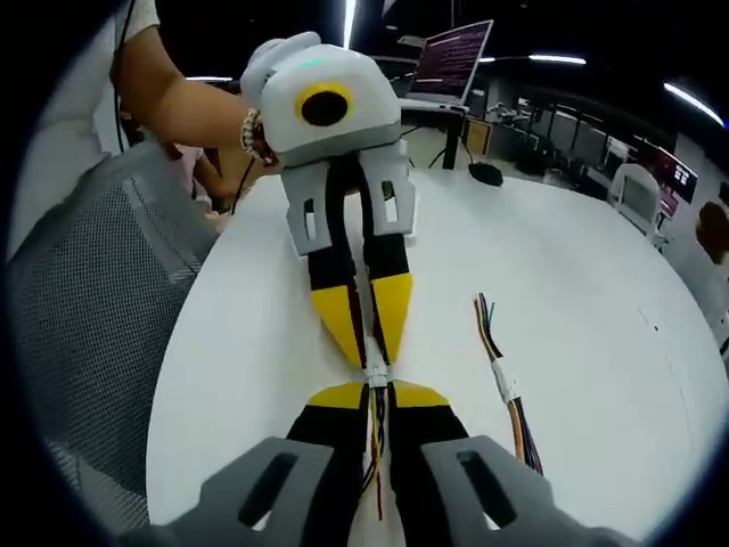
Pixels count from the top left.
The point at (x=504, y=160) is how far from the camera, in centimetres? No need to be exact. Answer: roughly 393 centimetres
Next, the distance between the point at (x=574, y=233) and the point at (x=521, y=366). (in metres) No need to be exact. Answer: roughly 0.35 metres
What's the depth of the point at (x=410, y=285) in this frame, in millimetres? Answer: roughly 123 millimetres
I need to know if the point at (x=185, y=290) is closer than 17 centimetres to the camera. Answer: no
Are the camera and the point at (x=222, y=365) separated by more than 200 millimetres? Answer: no
